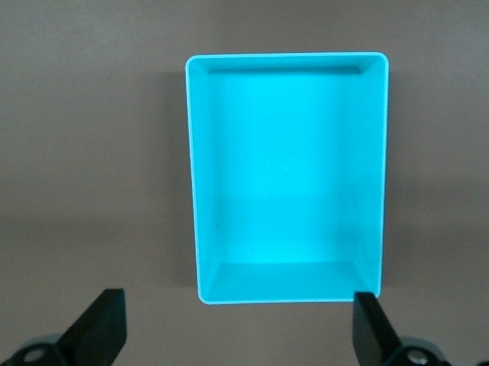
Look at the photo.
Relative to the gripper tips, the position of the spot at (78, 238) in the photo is higher.
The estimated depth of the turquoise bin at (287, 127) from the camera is 56.4 centimeters.
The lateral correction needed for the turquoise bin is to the right.
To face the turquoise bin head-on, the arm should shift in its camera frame up.
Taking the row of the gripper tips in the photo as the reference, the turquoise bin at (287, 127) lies above it.
